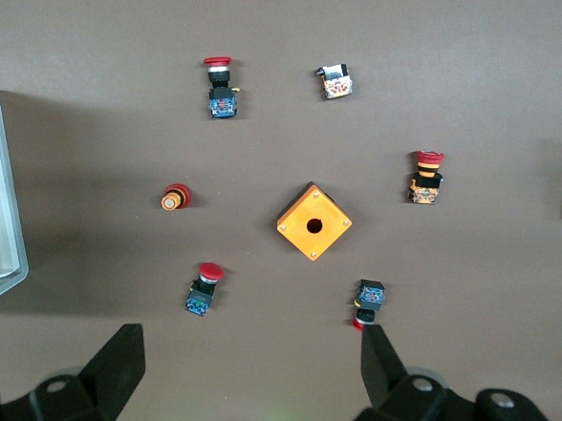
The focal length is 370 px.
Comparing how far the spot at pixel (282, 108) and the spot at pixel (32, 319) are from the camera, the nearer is the spot at pixel (282, 108).
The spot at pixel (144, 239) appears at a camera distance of 57.7 cm.
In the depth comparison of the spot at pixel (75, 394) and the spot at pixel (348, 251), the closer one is the spot at pixel (75, 394).
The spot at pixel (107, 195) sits 55.9 cm from the camera.
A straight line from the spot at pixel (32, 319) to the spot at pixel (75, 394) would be 63.7 cm long.
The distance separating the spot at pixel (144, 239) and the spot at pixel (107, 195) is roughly 8.6 cm.
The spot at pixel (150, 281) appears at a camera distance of 59.5 cm.
